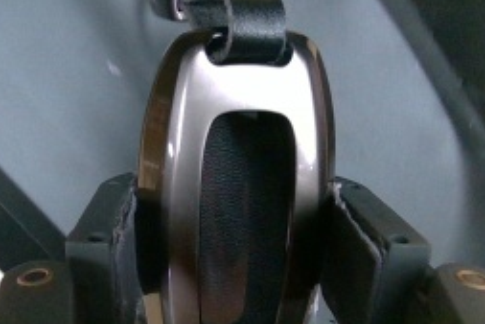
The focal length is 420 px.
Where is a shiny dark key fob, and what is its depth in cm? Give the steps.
Pixel: (236, 154)
Opposite edges: (136, 217), (314, 221)
Apparent span = √((314 - 136)² + (221 - 217)²) = 178 px
True span ≈ 3.8 cm
Distance = focal length × true span / apparent span = 420 × 3.8 / 178 = 9.0 cm
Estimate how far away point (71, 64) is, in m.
0.13
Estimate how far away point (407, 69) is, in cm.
14.7
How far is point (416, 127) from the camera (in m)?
0.15
